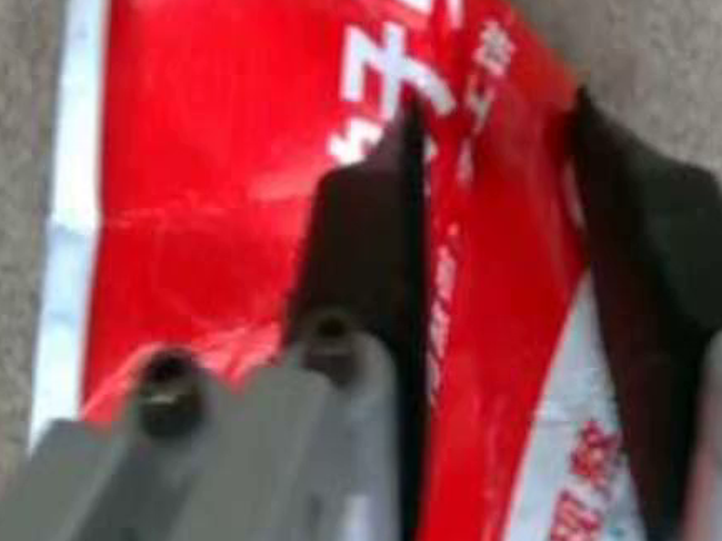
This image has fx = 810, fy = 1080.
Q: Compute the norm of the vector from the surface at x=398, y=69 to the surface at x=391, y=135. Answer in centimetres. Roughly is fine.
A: approximately 1 cm
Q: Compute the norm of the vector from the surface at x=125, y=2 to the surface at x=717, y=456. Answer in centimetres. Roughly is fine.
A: approximately 10 cm
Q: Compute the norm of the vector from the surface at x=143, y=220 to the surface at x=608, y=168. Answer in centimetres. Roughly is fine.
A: approximately 7 cm
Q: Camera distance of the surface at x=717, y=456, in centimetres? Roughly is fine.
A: approximately 8 cm
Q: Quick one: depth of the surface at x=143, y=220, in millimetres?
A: approximately 132 mm
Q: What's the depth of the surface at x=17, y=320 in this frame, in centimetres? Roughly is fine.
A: approximately 16 cm
